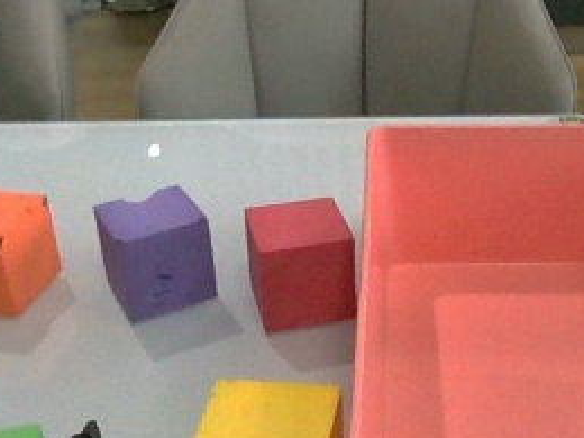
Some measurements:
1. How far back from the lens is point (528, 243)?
about 60.8 centimeters
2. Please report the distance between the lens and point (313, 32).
about 106.9 centimeters
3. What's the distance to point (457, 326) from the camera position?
about 55.8 centimeters
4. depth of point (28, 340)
about 58.1 centimeters
